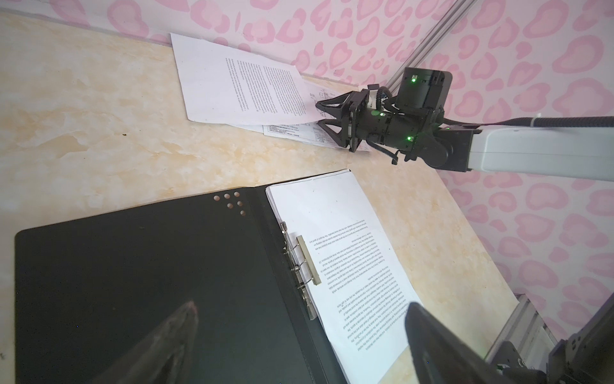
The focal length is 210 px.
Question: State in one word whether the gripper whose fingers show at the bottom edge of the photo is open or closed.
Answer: Open

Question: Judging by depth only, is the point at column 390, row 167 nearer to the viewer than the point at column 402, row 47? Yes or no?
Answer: Yes

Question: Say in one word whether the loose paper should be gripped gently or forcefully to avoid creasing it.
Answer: Gently

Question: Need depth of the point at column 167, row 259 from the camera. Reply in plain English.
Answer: 251 mm from the camera.

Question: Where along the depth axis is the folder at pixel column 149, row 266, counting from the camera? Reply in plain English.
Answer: It's roughly 241 mm from the lens.

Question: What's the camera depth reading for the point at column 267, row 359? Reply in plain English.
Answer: I'd say 250 mm.

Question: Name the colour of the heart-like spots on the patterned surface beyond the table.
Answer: Pink

